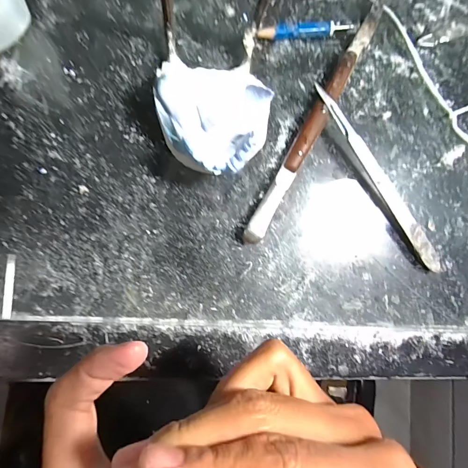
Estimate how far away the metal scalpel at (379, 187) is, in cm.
19.2
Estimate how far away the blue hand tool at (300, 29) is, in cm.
18.9
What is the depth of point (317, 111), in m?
0.184
